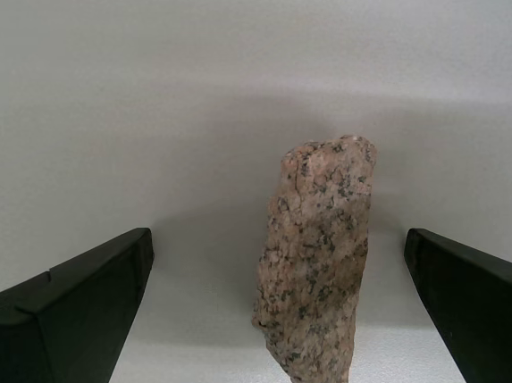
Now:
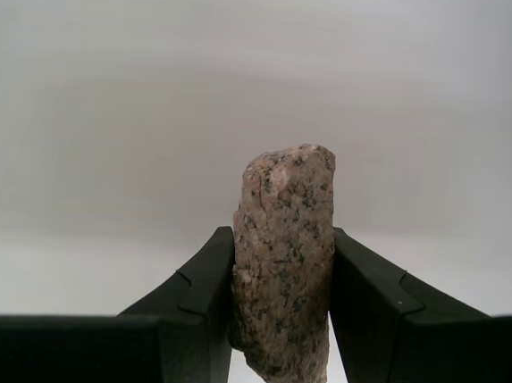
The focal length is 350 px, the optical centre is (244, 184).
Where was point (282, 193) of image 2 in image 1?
moved
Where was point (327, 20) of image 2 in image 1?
out of view
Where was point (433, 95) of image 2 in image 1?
out of view
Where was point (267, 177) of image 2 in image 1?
moved
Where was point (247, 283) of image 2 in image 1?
moved
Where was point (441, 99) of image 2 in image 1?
out of view
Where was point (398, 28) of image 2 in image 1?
out of view
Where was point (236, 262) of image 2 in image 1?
on the gripper
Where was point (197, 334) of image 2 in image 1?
on the gripper
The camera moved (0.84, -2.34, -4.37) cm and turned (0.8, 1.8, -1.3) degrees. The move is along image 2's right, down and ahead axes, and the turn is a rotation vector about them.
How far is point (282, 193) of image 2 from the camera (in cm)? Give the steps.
Match in image 1: it moved, so can't triangulate
Depth ≈ 7.9 cm
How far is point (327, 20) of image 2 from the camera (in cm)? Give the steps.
Match in image 1: out of view, so can't triangulate
Depth ≈ 17.0 cm
